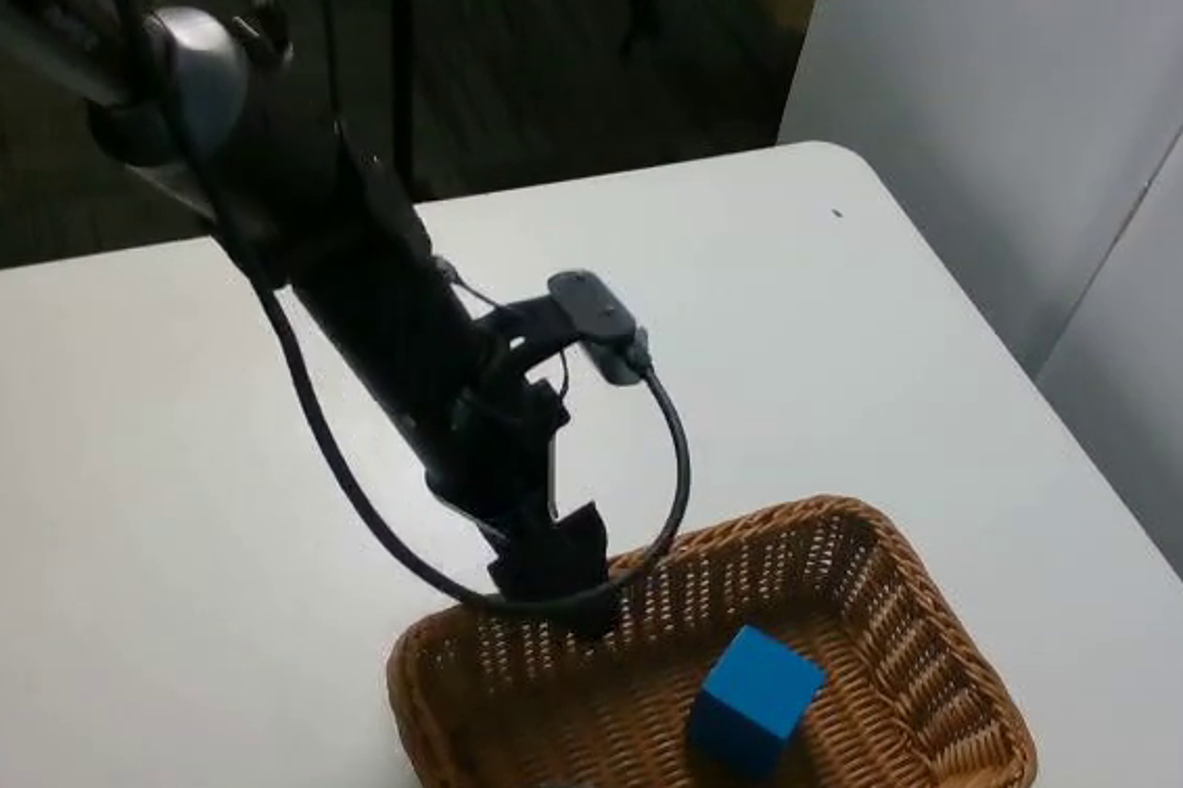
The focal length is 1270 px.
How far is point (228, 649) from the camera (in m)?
0.676
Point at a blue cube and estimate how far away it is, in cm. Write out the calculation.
Position in the image: (749, 709)
Edge pixels: (719, 759), (784, 647)
Span in pixels = sqrt((784 - 719)**2 + (759 - 647)**2) = 129 px
Real span ~ 6.8 cm
Distance = focal length * real span / span in pixels = 1270 * 6.8 / 129 = 66.9 cm
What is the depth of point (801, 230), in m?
0.952
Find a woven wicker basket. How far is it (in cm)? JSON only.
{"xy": [910, 751], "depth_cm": 70.2}
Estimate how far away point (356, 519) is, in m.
0.736
